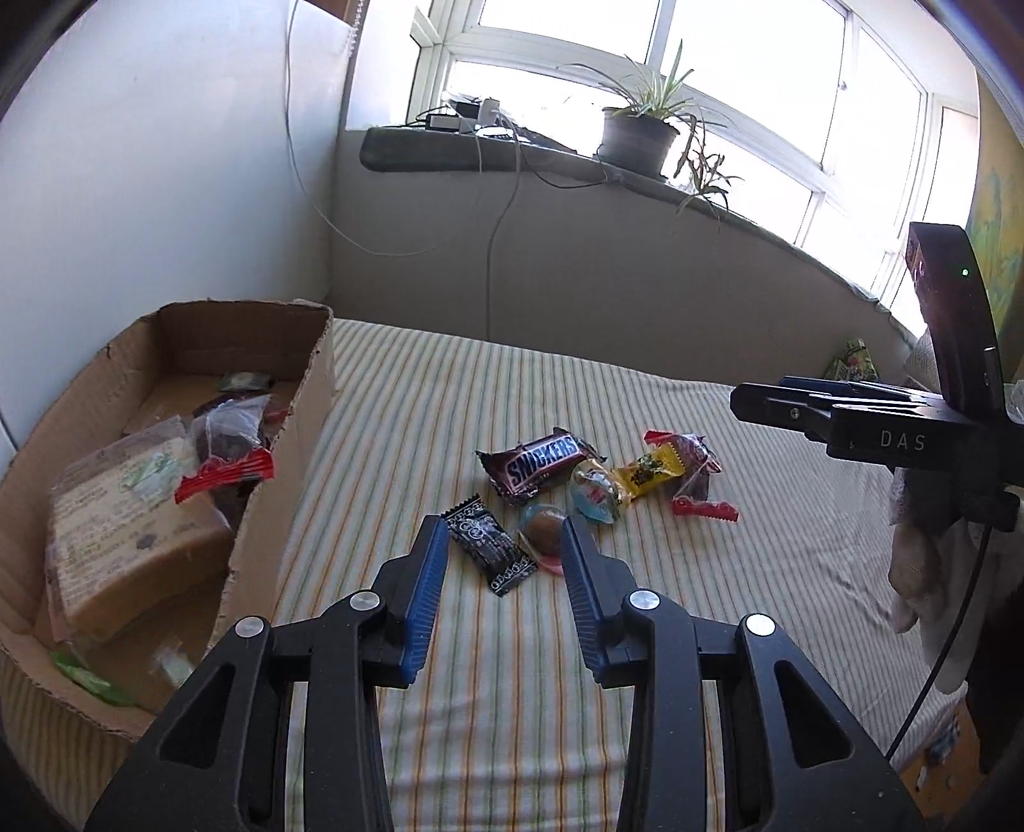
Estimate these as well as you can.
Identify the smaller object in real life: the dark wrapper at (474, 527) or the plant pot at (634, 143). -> The dark wrapper.
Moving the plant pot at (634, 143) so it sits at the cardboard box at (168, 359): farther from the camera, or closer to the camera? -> Closer.
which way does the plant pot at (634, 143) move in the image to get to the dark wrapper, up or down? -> Down.
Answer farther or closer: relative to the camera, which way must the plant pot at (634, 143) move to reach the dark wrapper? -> Closer.
